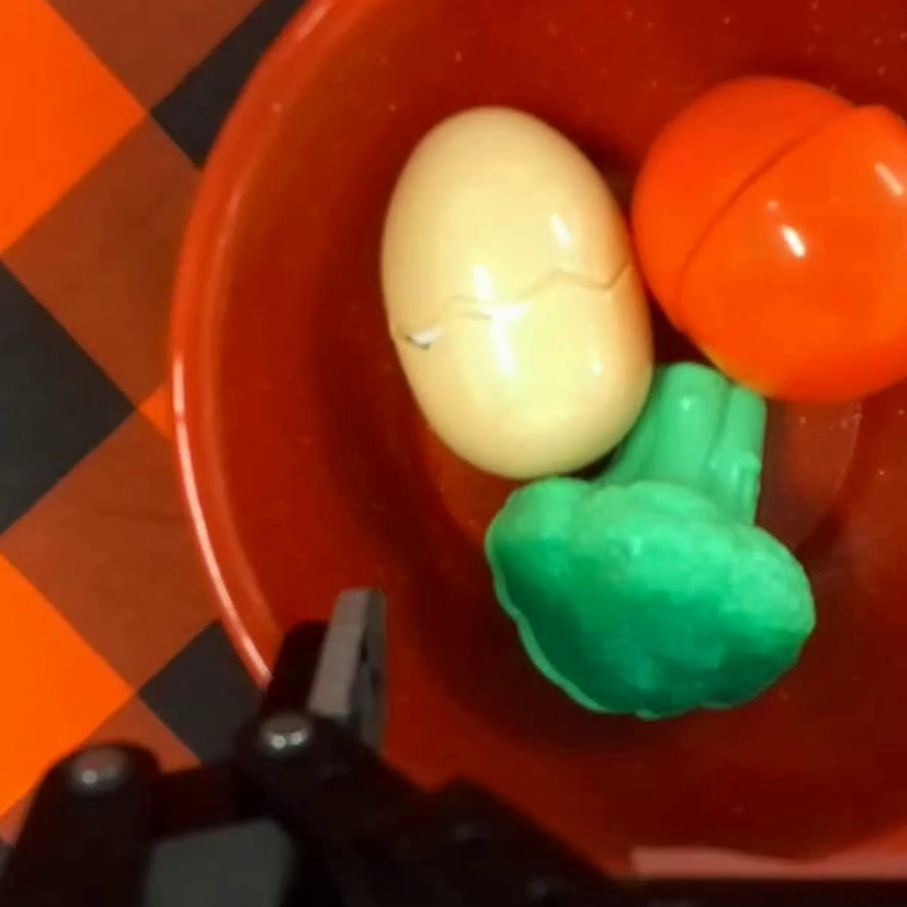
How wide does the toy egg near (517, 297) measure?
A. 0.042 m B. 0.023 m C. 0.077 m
A
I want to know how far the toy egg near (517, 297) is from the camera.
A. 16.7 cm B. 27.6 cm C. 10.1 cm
A
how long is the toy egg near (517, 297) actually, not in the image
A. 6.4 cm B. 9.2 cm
A
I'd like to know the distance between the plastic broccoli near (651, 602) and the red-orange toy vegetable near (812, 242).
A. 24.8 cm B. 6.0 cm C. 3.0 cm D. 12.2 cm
B
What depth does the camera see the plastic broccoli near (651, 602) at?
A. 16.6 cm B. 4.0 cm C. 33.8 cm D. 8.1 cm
A
